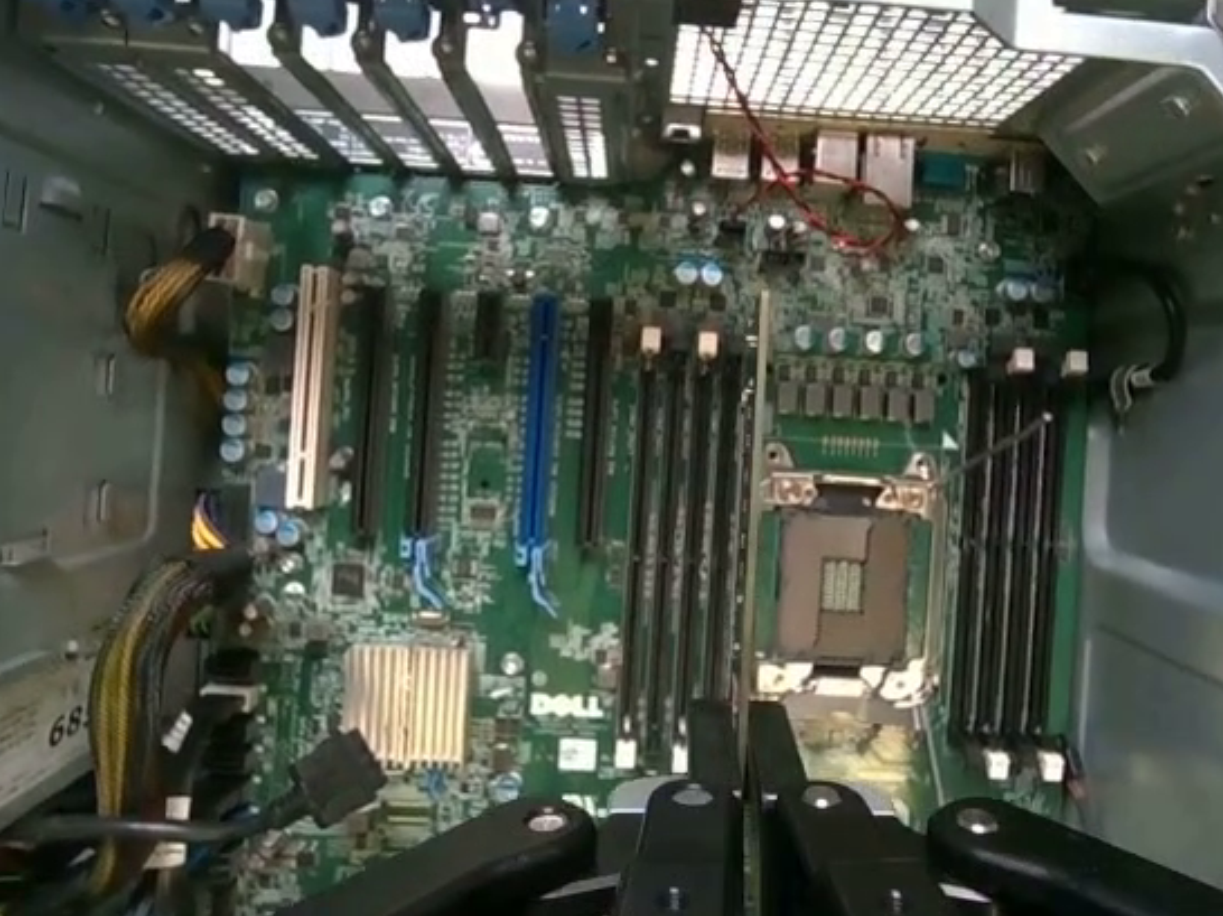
Suppose the picture is mirrored top-to-bottom. Is the heatsink then to the right or left of the CPU socket? -> Left.
For an arm entering from the right edge of the camera's view, which of the CPU socket or the heatsink is first in line? -> The CPU socket.
